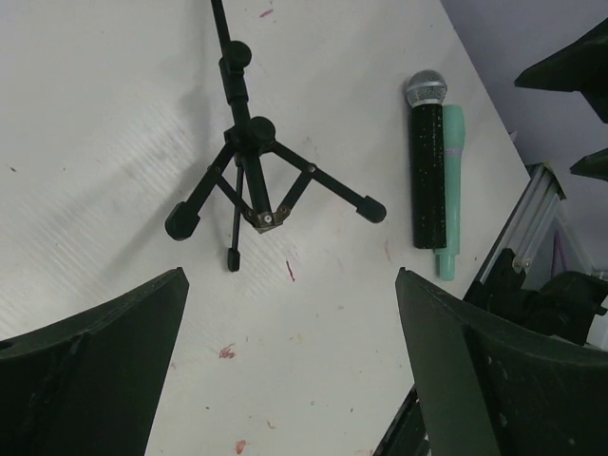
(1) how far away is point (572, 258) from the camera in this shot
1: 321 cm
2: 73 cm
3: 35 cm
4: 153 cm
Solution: 2: 73 cm
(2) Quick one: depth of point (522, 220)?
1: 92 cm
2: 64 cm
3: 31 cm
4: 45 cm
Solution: 2: 64 cm
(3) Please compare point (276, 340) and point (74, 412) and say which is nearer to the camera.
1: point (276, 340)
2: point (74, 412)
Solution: 2: point (74, 412)
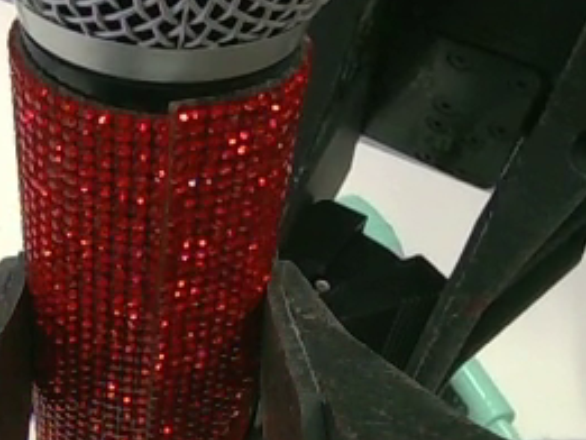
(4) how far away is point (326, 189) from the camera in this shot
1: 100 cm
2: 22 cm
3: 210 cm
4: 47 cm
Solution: 2: 22 cm
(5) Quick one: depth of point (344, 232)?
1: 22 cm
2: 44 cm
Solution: 1: 22 cm
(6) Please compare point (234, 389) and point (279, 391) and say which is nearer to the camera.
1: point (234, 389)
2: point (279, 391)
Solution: 2: point (279, 391)
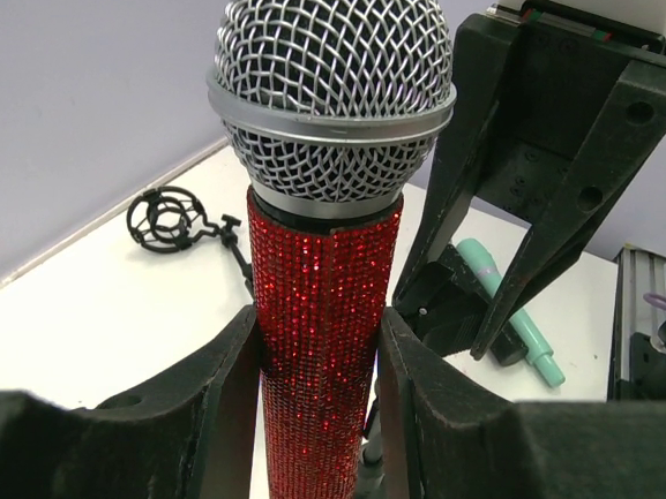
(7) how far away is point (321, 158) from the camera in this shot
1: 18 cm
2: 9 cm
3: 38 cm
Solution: 2: 9 cm
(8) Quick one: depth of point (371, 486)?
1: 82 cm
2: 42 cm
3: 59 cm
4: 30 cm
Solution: 2: 42 cm
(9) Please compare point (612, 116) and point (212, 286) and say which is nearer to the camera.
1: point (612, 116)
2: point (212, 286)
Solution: 1: point (612, 116)
